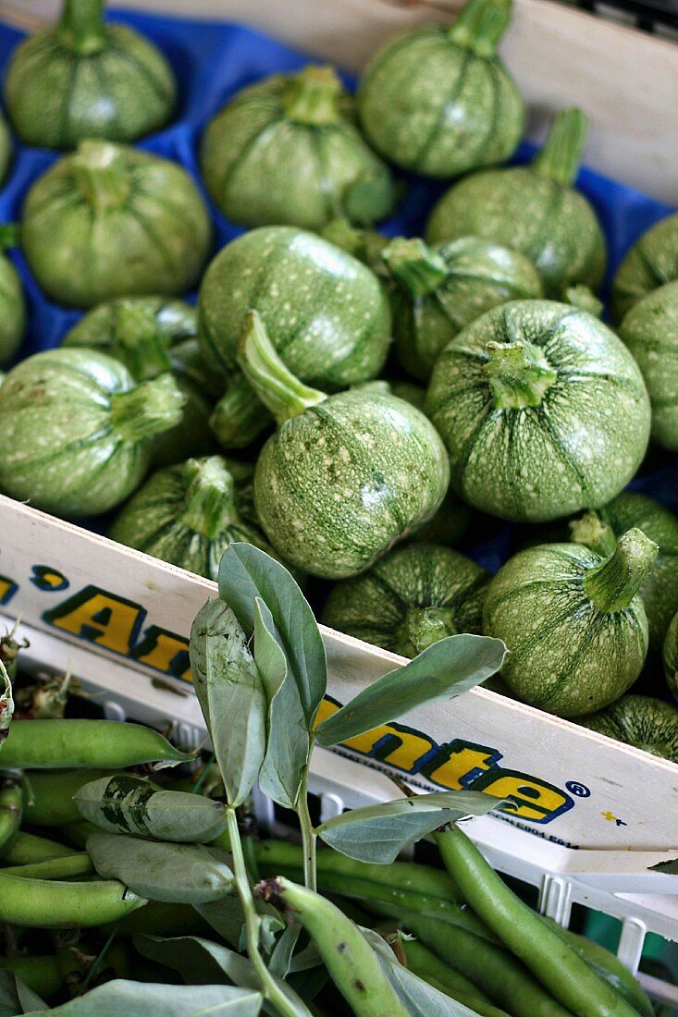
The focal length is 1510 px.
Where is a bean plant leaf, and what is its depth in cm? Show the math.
Position in the image: (279, 715)
Opposite edges: (259, 597), (291, 806)
Size in pixels = √((291 - 259)² + (806 - 597)²) = 211 px
True size ≈ 7.0 cm
Distance from the camera = focal length · true size / size in pixels = 1510 · 7.0 / 211 = 50.1 cm
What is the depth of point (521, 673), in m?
0.543
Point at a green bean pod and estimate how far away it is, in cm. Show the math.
Position in the image: (55, 795)
Opposite edges: (23, 814), (109, 770)
Size in pixels = √((109 - 23)² + (814 - 770)²) = 97 px
True size ≈ 3.7 cm
Distance from the camera = focal length · true size / size in pixels = 1510 · 3.7 / 97 = 57.6 cm
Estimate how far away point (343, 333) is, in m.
0.603
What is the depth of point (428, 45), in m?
0.708
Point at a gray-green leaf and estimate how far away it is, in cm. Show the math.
Position in the image: (229, 697)
Opposite edges: (227, 552), (243, 801)
Size in pixels = √((243 - 227)² + (801 - 552)²) = 250 px
True size ≈ 8.1 cm
Distance from the camera = focal length · true size / size in pixels = 1510 · 8.1 / 250 = 48.9 cm
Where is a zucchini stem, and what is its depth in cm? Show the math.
Position in the image: (273, 374)
Opposite edges: (245, 318), (299, 414)
Size in pixels = √((299 - 245)² + (414 - 318)²) = 110 px
True size ≈ 4.2 cm
Distance from the camera = focal length · true size / size in pixels = 1510 · 4.2 / 110 = 57.7 cm
